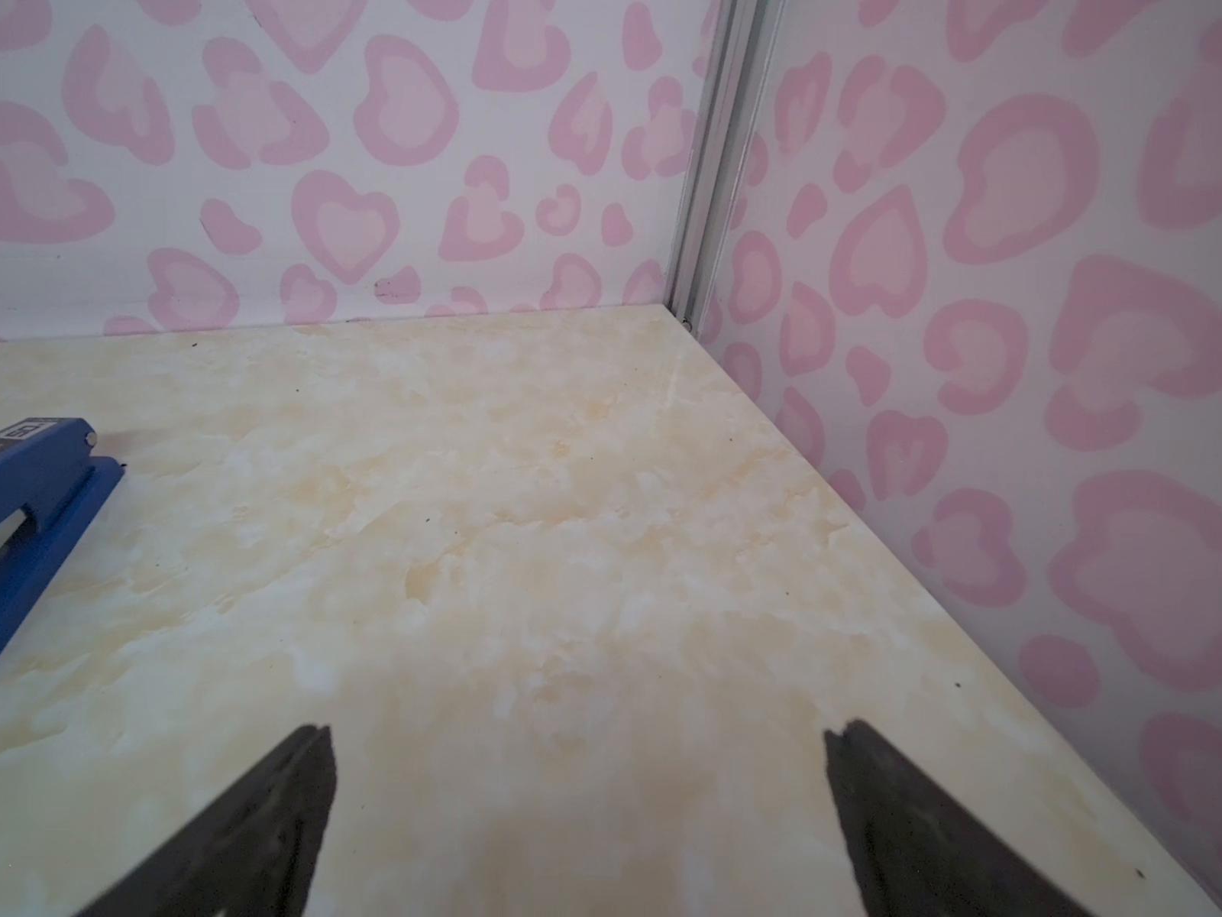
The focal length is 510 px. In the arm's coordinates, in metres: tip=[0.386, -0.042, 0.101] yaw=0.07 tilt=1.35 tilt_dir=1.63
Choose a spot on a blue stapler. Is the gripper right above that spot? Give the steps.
Blue stapler: at (30, 469)
Spot straight below the gripper: (549, 902)
Error right in the image ≈ -0.226 m
Error up in the image ≈ 0.125 m
Image right, in the arm's axes = (cos(yaw), sin(yaw)) = (cos(0.07), sin(0.07)) = (0.998, 0.070)
Image up, in the arm's axes = (-sin(yaw), cos(yaw)) = (-0.070, 0.998)
Move = error right × image right + error up × image up = -0.226 × (0.998, 0.070) + 0.125 × (-0.070, 0.998) = (-0.234, 0.109) m
Target = tip + move = (0.386, -0.042) + (-0.234, 0.109) = (0.152, 0.067) m
Distance to move = √((-0.234)² + 0.109²) = 0.258 m
Lined up (within 0.02 m)? 0.258 ≥ 0.02, so no
